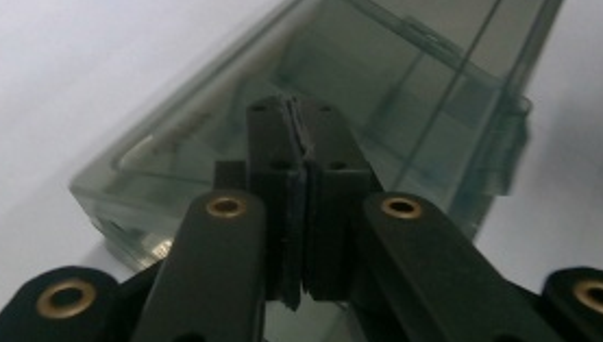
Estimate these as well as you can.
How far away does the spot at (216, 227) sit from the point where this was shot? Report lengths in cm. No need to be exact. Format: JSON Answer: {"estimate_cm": 7}
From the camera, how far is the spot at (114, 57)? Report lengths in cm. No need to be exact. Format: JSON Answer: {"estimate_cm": 26}
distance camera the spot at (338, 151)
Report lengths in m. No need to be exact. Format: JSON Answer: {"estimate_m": 0.09}
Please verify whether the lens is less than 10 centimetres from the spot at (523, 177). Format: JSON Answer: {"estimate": false}
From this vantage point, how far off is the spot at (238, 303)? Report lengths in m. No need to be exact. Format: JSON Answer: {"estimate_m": 0.06}
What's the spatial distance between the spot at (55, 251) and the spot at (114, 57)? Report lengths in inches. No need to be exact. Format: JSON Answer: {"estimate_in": 5}
